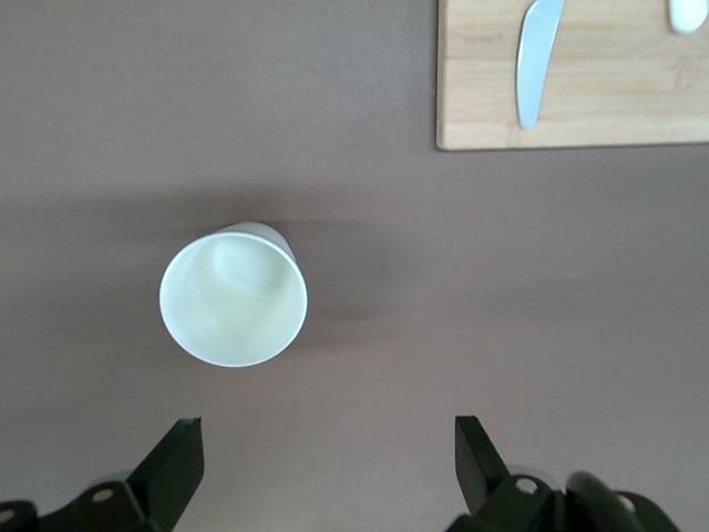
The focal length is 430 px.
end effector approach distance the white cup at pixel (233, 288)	136 mm
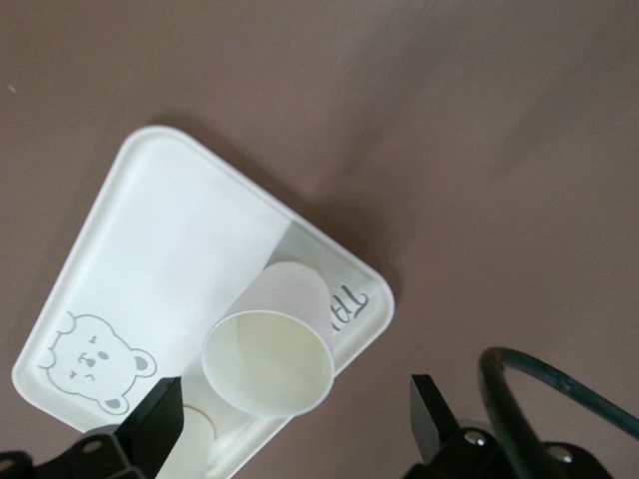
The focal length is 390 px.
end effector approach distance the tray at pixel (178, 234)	128 mm
